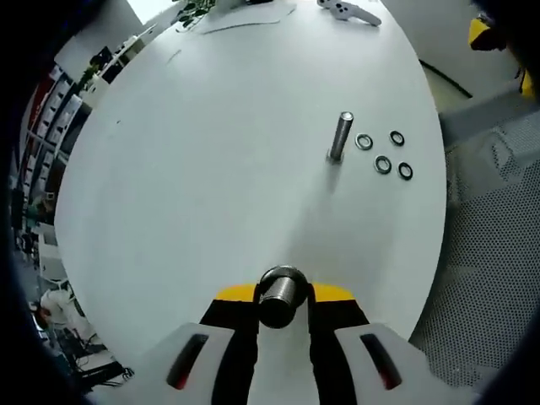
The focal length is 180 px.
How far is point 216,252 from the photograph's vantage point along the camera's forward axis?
15.1cm

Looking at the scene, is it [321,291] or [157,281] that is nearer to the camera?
[321,291]

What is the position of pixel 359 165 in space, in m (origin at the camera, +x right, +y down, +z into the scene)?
(0.072, -0.037, 0.153)

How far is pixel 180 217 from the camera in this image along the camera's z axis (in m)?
0.163

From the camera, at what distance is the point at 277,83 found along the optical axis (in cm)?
18.9

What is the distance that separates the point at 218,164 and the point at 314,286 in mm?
142

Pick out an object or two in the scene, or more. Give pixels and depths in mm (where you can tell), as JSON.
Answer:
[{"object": "threaded stud", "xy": [341, 136], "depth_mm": 118}, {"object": "white controller", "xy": [348, 10]}, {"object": "broad white table", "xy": [211, 194], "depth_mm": 164}, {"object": "short metal cylinder", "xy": [281, 295], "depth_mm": 82}]

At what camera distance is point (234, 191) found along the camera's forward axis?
162 mm

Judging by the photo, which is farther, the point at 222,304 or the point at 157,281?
the point at 157,281

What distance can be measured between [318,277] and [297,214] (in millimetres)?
56

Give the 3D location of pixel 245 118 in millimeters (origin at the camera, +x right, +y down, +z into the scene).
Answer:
(-41, -97, 180)

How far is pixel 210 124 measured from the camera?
0.185 metres

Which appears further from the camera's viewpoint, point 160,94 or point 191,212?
point 160,94

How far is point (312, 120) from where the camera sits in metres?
0.169

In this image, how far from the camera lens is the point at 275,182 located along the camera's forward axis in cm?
15.9

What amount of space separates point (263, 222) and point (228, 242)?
37mm

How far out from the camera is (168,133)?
19.4 centimetres

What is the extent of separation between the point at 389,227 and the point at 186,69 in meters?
0.414
